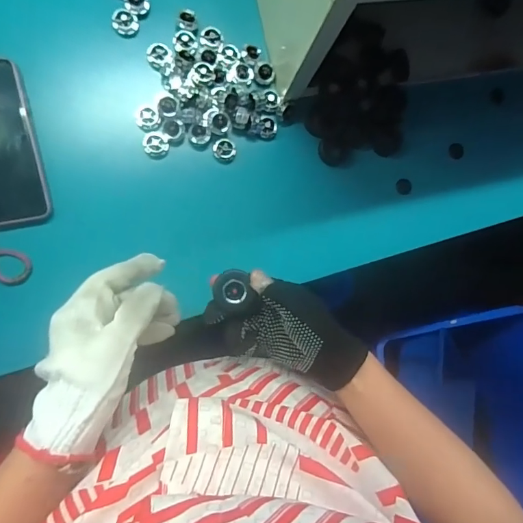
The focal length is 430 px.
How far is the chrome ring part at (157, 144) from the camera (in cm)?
48.2
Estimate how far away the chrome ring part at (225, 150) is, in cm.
50.4
